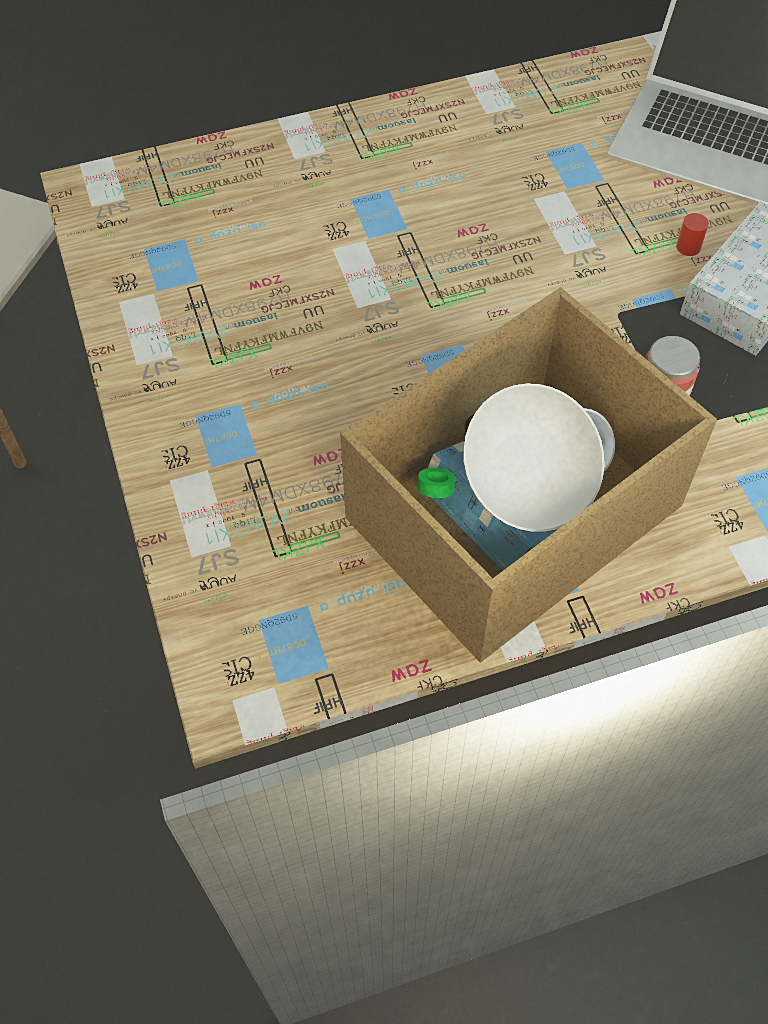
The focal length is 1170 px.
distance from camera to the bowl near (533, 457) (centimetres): 159
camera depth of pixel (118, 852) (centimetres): 231
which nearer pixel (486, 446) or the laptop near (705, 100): pixel (486, 446)
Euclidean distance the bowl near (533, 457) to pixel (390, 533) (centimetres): 22
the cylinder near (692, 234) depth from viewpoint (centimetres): 195
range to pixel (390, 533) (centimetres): 161
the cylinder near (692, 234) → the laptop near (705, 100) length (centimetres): 39
